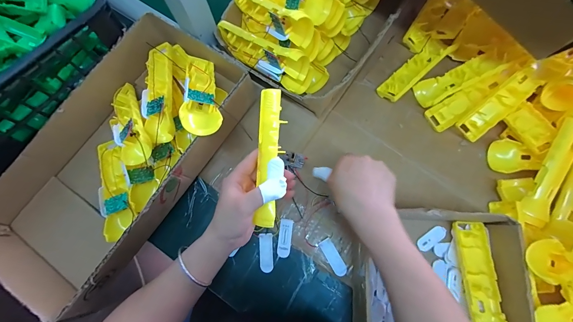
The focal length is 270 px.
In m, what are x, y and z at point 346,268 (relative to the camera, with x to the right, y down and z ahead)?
(0.090, 0.163, 0.400)

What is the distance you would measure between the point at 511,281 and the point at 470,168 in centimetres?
17.0

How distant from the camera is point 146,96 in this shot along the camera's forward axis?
0.41m

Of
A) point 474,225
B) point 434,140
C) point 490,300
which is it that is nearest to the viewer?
point 490,300

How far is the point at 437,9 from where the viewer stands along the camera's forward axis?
1.552 ft

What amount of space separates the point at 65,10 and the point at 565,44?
0.65m

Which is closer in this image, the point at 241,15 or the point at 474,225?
the point at 474,225

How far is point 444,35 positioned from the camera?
45.8cm

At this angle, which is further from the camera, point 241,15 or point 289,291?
point 241,15

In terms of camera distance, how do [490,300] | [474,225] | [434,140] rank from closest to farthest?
[490,300] < [474,225] < [434,140]

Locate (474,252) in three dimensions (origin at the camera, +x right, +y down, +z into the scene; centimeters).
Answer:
(27.5, 13.4, 38.8)

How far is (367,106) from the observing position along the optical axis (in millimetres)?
466

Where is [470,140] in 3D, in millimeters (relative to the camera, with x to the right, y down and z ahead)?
(298, -33, 430)

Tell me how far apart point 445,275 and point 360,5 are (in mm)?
456

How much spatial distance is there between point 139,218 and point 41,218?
0.26 m

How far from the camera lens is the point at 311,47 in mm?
406

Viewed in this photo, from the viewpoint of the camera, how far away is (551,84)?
1.268 feet

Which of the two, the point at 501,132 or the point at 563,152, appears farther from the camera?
the point at 501,132

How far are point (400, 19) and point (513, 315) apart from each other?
48.8cm

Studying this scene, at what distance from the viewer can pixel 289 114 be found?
1.496 feet

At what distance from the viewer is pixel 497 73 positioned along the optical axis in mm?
418

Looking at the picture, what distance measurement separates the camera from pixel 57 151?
430mm

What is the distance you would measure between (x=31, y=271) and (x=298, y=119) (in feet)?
1.69
